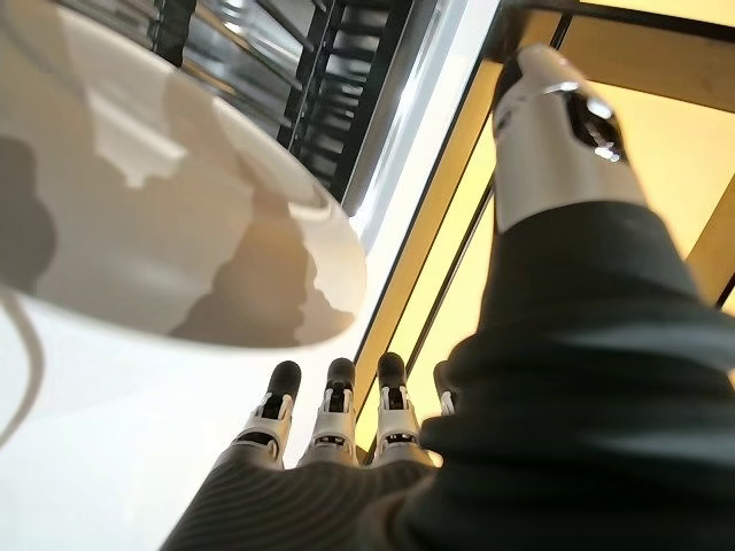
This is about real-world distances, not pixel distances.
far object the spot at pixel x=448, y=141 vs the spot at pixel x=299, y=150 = The spot at pixel x=448, y=141.
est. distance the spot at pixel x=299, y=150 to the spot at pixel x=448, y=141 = 0.18 meters.
